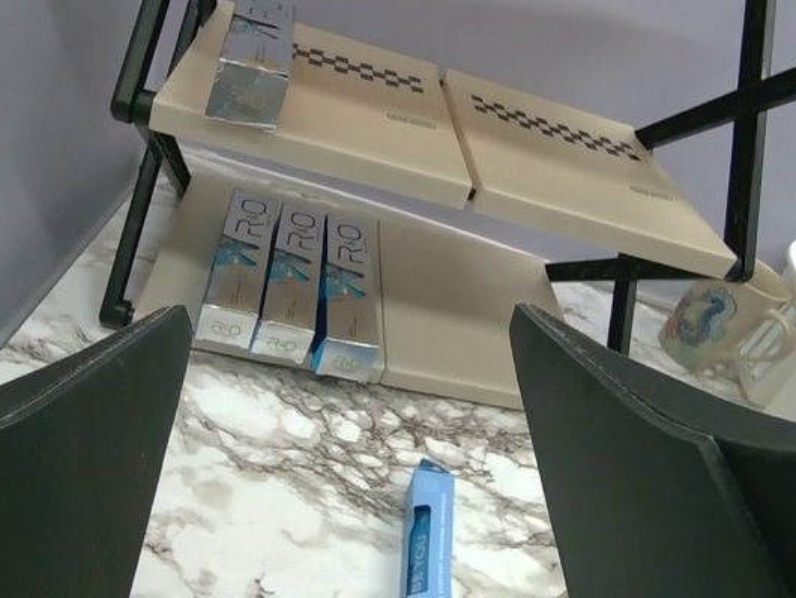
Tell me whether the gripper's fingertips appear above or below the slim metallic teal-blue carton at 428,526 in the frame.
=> In the frame, the gripper's fingertips are above the slim metallic teal-blue carton at 428,526.
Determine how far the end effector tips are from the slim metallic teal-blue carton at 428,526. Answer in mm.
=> Roughly 338 mm.
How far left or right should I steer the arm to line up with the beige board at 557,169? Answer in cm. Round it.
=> Roughly 17 cm to the right for the beige board at 557,169.
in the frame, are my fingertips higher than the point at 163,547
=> Yes.
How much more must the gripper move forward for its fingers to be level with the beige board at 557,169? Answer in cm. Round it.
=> Still 30 cm.
